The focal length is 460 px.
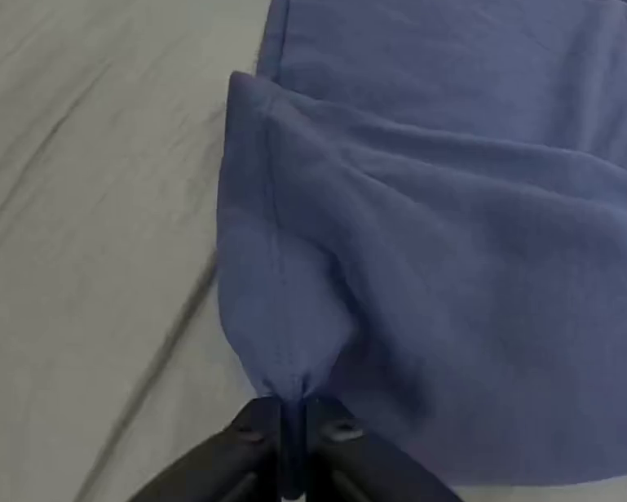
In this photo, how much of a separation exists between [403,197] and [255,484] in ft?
0.377

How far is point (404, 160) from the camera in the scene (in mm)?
174

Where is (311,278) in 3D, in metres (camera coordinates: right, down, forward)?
(0.000, 0.009, 0.148)

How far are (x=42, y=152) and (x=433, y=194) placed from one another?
0.147m

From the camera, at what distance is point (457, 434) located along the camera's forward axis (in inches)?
5.52

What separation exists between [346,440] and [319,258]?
7.2 centimetres

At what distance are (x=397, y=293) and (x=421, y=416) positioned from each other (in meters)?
0.041

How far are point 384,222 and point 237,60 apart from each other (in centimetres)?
9.4

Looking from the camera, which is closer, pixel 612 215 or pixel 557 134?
pixel 612 215

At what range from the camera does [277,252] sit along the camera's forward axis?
0.491 feet

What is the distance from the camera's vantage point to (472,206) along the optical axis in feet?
0.555

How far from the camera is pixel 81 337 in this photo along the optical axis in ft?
0.415

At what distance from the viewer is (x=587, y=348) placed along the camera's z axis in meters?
0.156

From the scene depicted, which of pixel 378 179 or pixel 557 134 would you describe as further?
pixel 557 134

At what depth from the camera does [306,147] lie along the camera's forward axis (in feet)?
0.532

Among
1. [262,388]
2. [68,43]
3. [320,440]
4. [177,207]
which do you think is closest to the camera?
[320,440]

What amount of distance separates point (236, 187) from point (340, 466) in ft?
0.339

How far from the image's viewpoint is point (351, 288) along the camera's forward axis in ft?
0.487

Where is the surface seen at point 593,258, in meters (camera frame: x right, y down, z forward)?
(0.114, 0.005, 0.169)

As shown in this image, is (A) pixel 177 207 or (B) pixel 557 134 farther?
(B) pixel 557 134

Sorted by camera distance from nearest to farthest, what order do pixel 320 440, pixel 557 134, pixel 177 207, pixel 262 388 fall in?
1. pixel 320 440
2. pixel 262 388
3. pixel 177 207
4. pixel 557 134

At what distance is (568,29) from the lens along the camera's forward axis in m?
0.247

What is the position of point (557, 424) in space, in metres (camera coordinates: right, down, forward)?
(0.087, 0.063, 0.145)
